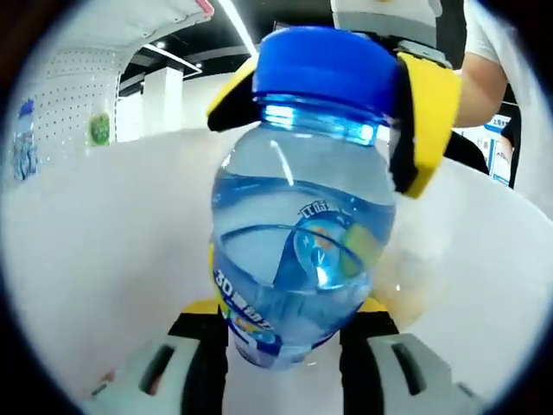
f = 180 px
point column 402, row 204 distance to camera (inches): 5.5
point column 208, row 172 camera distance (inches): 5.1
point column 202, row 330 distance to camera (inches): 2.7
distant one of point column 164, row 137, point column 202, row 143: point column 202, row 143
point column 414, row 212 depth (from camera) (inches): 5.6
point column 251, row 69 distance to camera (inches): 2.3
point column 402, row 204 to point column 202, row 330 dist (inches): 7.0
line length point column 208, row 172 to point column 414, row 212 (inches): 7.3
